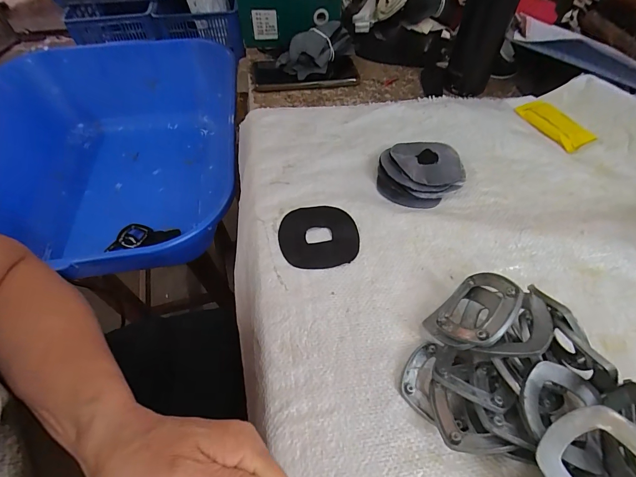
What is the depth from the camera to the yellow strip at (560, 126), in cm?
46.0
